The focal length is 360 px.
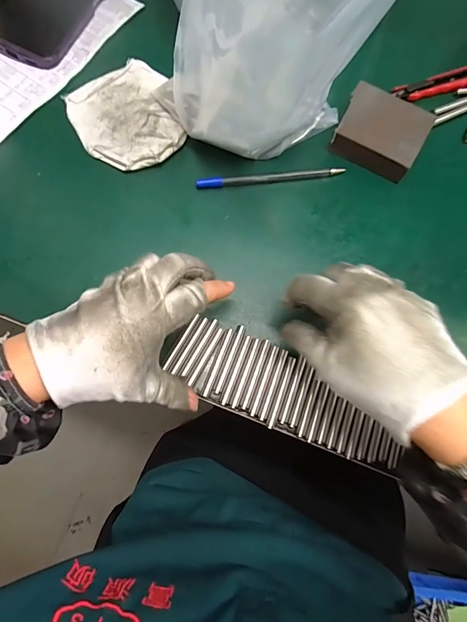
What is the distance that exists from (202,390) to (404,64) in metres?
0.533

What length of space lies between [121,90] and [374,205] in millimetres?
279

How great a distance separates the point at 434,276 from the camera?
32.4cm

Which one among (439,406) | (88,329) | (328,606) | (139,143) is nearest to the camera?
(439,406)

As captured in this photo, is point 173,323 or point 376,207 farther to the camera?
point 376,207

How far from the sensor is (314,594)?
0.265 meters

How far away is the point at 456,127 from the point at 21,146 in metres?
0.437

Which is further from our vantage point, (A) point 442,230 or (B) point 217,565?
(A) point 442,230

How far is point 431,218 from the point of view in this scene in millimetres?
341

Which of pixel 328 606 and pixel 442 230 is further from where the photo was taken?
pixel 442 230

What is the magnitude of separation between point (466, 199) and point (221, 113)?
24.7cm

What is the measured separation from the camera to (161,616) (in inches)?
8.17

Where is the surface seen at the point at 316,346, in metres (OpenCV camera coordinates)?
(0.051, 0.022, 0.224)

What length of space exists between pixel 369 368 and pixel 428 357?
0.030 metres

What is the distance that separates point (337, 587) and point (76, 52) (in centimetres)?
56.4

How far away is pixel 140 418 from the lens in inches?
41.38

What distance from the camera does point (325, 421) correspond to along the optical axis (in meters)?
0.279

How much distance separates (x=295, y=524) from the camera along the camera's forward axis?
38.3 cm

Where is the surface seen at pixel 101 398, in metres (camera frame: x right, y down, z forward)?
(-0.082, 0.055, 0.226)

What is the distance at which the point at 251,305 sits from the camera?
12.30 inches

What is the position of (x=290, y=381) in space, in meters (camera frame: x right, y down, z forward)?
(0.045, 0.056, 0.288)

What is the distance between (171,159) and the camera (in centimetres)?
35.0

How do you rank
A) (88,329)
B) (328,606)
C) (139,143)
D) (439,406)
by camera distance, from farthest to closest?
1. (139,143)
2. (328,606)
3. (88,329)
4. (439,406)
